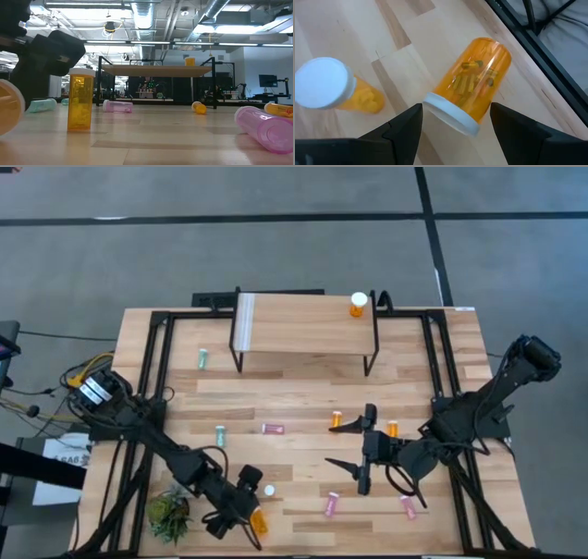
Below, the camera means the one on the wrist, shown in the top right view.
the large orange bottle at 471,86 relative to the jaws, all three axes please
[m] right: 0.009, up: 0.019, back: 0.003
